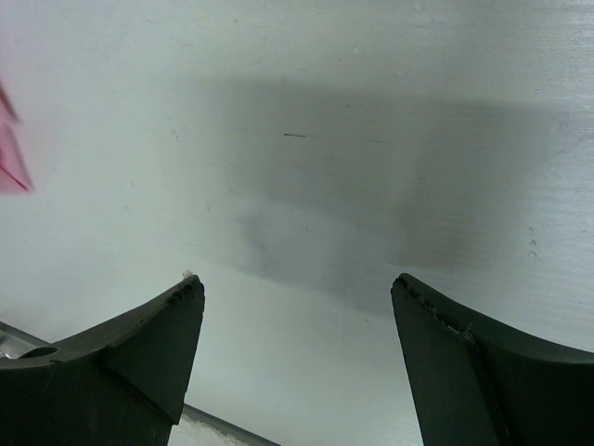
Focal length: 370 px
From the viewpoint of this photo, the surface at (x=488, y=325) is 3.6 inches away.
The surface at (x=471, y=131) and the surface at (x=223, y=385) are 10.3 inches apart.
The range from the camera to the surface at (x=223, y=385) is 11.4 inches.
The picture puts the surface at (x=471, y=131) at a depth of 4.6 inches.
